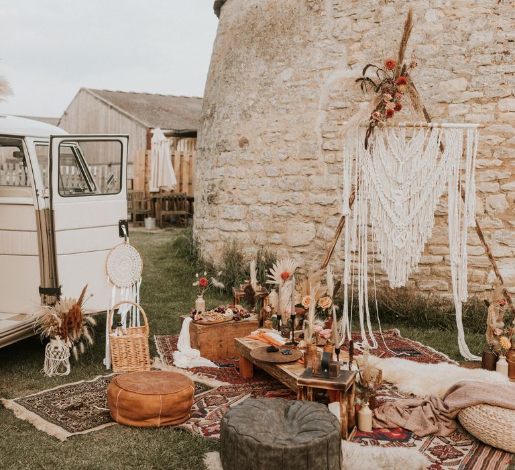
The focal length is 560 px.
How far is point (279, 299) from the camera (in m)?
5.348
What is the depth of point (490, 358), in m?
5.102
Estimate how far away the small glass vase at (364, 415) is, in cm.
405.5
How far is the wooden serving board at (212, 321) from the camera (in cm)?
559.8
